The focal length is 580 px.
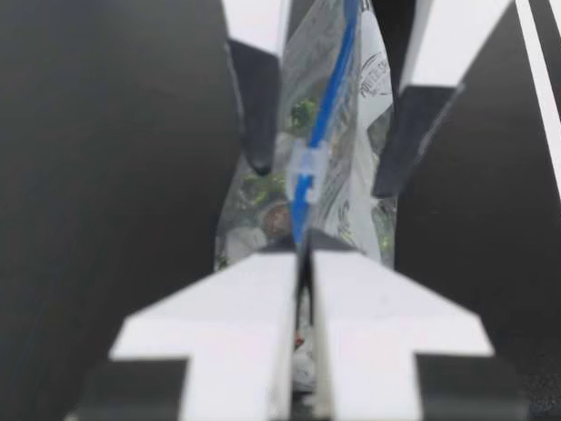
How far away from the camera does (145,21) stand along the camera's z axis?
383 mm

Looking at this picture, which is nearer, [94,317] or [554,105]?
[94,317]

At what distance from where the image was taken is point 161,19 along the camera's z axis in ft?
1.265

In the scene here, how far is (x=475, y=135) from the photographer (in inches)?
13.76

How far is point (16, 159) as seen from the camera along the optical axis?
0.311m

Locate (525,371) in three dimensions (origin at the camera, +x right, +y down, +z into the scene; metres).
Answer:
(0.111, 0.073, 0.258)

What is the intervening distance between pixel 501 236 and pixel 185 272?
0.165m

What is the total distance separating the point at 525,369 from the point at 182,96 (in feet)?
0.768

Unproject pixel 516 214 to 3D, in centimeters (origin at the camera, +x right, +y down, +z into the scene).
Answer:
(12.9, 0.2, 31.3)

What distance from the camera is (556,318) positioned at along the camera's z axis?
0.903 ft

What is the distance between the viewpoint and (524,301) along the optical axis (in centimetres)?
28.0

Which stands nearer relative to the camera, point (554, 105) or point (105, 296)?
point (105, 296)

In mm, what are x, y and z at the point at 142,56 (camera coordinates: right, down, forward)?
(-85, -95, 362)

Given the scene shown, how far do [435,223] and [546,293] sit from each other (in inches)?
2.56

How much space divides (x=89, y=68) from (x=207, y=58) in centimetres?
7.1

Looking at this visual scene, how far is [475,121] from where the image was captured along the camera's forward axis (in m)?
0.357

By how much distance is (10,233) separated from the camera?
28.5 centimetres

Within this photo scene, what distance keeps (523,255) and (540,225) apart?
0.025 meters

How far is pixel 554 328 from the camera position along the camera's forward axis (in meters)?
0.272

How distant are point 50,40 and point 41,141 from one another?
8.6cm

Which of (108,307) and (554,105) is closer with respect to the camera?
(108,307)
